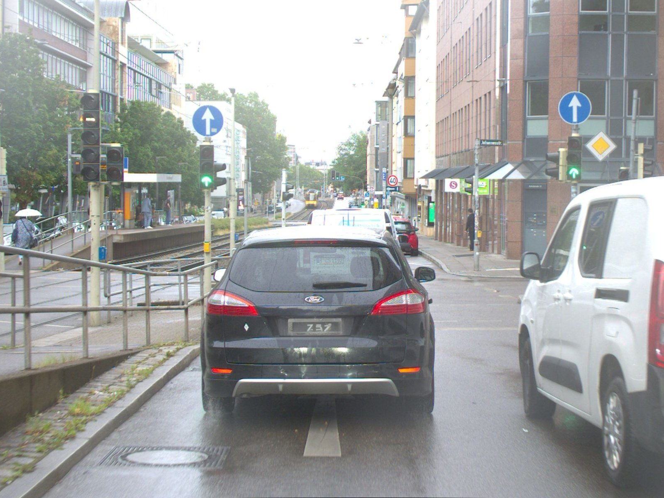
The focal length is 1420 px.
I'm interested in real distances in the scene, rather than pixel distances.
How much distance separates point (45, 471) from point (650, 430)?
3.40 m

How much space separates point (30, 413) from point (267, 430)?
64.7 inches

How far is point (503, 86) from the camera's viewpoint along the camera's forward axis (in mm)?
51944

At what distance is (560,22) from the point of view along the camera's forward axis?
5030 cm

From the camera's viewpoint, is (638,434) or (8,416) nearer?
(638,434)

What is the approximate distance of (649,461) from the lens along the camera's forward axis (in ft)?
24.8

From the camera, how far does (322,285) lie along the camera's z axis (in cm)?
1004

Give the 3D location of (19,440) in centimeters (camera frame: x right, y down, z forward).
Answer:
(-200, 122, 911)

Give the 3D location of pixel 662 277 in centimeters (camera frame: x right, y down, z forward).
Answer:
(176, 15, 754)

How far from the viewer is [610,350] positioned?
8286 mm

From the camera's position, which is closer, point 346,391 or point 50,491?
point 50,491

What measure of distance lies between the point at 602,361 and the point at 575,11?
125 feet

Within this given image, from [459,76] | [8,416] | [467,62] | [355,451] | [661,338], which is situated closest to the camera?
[661,338]

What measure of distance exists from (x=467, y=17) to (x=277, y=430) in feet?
204

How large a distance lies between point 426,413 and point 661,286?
2933mm

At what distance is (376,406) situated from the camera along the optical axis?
10005 millimetres

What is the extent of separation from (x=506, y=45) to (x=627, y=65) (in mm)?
7293

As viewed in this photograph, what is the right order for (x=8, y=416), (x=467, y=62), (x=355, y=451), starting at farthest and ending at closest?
(x=467, y=62) > (x=355, y=451) > (x=8, y=416)

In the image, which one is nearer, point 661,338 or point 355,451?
point 661,338

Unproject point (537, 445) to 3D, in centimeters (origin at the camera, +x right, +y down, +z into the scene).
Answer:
(142, 135, 981)

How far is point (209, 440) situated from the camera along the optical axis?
993 cm

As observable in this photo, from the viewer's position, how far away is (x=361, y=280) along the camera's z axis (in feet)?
33.2

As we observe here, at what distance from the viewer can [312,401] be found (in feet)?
34.2
